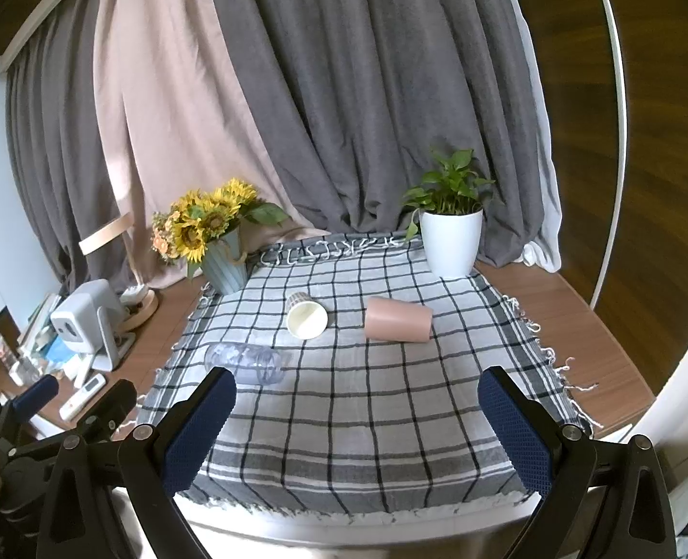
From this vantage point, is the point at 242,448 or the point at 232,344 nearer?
the point at 242,448

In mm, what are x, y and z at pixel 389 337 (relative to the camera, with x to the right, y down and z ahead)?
(75, 96, 482)

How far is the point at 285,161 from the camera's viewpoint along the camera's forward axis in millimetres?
711

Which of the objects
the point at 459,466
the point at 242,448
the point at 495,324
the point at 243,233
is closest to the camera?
the point at 459,466

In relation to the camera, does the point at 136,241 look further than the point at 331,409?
Yes

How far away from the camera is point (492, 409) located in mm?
92

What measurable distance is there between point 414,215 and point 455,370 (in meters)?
0.334

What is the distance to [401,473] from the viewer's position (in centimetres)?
29.7

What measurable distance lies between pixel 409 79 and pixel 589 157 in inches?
16.61

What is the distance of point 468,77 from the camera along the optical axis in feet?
1.611

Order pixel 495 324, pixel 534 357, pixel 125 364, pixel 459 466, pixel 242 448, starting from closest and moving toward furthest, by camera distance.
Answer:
pixel 459 466
pixel 242 448
pixel 534 357
pixel 495 324
pixel 125 364

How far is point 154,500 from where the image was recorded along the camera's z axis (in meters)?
0.043

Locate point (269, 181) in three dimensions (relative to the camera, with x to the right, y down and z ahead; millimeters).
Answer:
(-204, -265, 759)

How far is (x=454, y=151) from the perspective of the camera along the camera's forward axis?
59.6 centimetres

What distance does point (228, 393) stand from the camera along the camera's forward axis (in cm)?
10.4

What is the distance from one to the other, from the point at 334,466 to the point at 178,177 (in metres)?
0.766

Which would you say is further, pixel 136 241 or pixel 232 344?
pixel 136 241

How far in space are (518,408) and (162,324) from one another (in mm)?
806

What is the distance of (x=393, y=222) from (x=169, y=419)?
730 mm

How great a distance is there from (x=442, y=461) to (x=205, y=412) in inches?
12.68

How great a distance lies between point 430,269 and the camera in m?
0.666

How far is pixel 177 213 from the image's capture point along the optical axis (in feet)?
1.905

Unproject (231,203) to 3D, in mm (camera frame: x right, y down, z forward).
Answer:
(-257, -173, 631)
